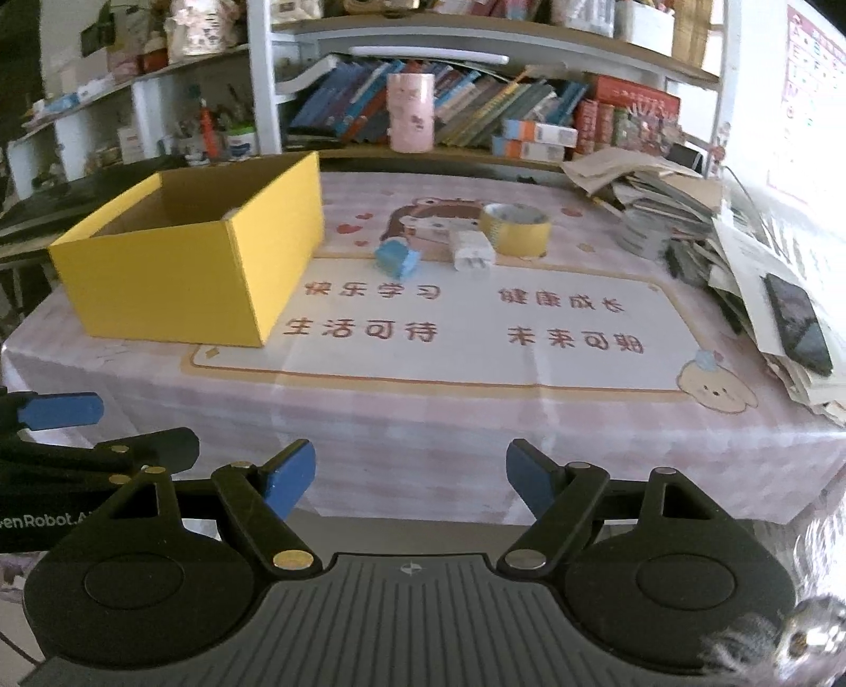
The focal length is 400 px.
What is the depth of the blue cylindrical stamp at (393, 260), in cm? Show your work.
Actual size ≈ 4.0 cm
Endpoints: (384, 272), (408, 244)
Size in pixels = √((408 - 384)² + (272 - 244)²) = 37 px
Depth = focal length × actual size / size in pixels = 400 × 4.0 / 37 = 43.2 cm
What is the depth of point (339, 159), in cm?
78.7
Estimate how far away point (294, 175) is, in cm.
35.3
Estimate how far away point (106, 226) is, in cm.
34.0
